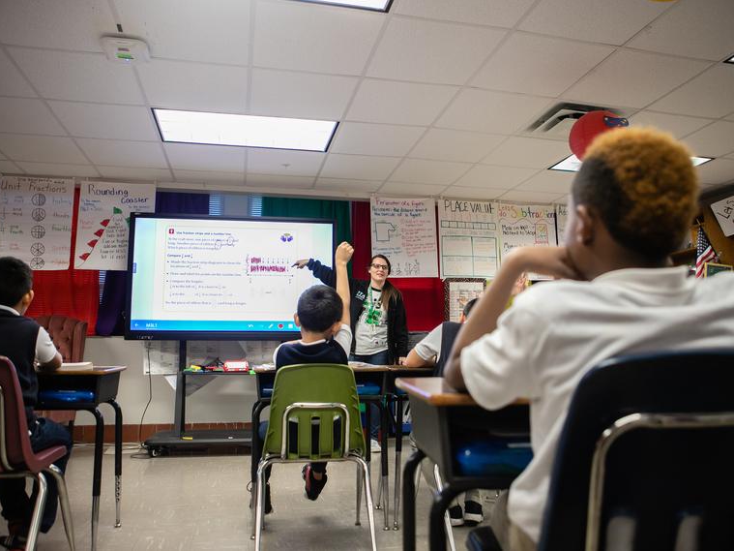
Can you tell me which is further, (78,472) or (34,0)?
(78,472)

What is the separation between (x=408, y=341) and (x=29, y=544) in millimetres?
3437

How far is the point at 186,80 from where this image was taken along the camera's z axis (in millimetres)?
2949

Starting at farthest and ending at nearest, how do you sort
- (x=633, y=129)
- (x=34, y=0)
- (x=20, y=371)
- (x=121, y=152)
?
(x=121, y=152) > (x=34, y=0) > (x=20, y=371) > (x=633, y=129)

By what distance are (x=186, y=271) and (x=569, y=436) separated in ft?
13.1

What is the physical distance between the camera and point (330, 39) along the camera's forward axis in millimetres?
2549

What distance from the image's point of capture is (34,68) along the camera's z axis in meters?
2.80

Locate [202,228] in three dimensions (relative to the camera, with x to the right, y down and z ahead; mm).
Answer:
(-1374, -396, 4297)

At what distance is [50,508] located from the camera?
2047 mm

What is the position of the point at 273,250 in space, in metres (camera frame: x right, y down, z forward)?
(-0.80, -0.21, 4.37)

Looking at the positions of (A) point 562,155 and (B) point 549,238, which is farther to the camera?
(B) point 549,238

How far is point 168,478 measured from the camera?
10.8 feet

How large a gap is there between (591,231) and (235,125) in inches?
127

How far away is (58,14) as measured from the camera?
2.35m

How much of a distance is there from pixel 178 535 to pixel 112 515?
494 millimetres

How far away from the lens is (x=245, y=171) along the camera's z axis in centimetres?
447

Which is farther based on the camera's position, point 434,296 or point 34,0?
point 434,296

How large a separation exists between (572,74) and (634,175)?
7.98 ft

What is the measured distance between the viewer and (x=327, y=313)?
216 centimetres

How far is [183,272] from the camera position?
424cm

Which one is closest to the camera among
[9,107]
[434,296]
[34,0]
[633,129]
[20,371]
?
[633,129]

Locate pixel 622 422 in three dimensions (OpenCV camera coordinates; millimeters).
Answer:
(328, 189, 657)

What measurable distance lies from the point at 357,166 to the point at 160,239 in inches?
68.7
